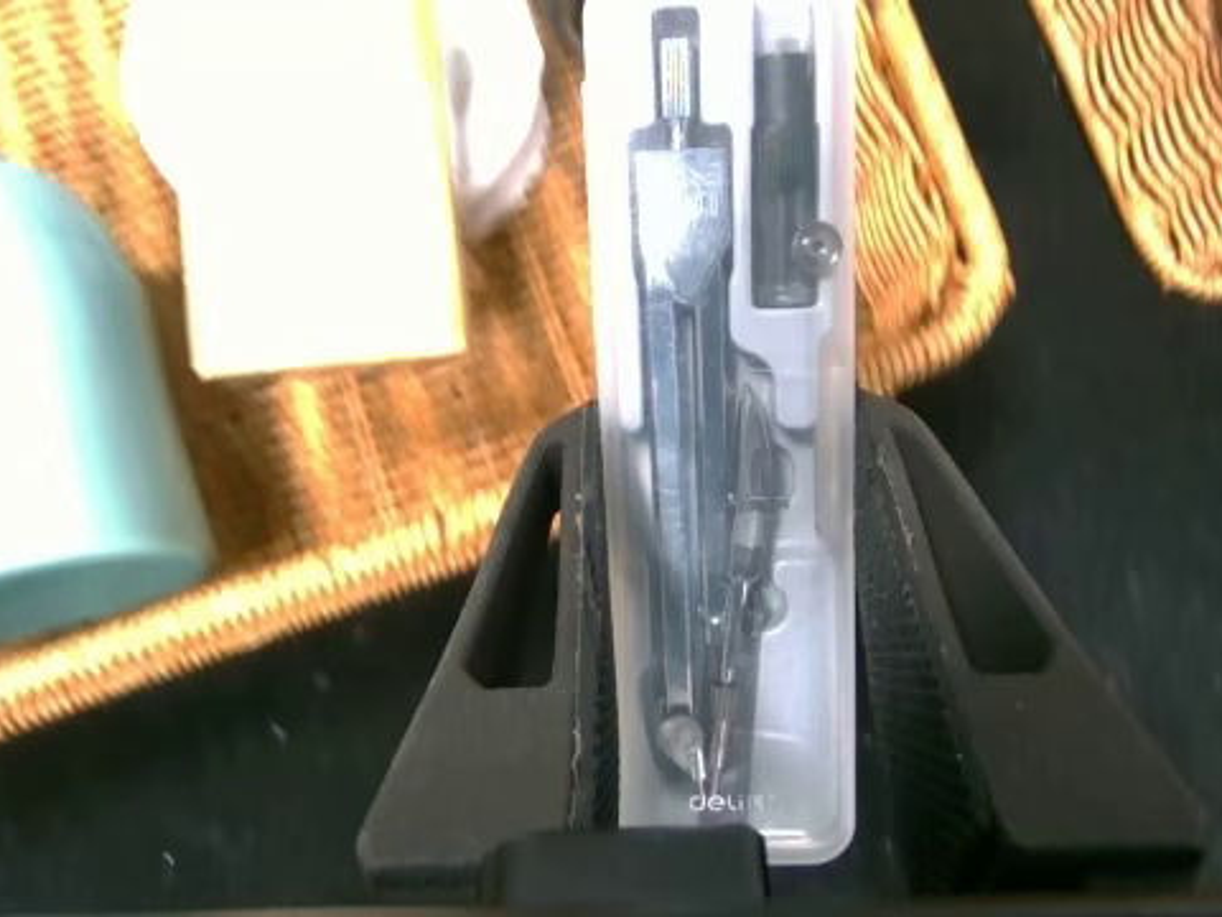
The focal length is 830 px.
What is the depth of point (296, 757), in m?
0.22
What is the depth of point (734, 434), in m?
0.11
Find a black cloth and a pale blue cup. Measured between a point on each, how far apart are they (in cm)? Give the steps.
Black cloth: at (1220, 457), depth ≈ 24.9 cm
Pale blue cup: at (34, 531), depth ≈ 15.5 cm
Difference in the image plane ≈ 29.1 cm
Depth difference = 24.9 - 15.5 = 9.4 cm
Total distance = √(difference in the image plane² + depth difference²) = √(29.1² + 9.4²) = 30.6 cm
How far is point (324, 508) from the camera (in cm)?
22.6
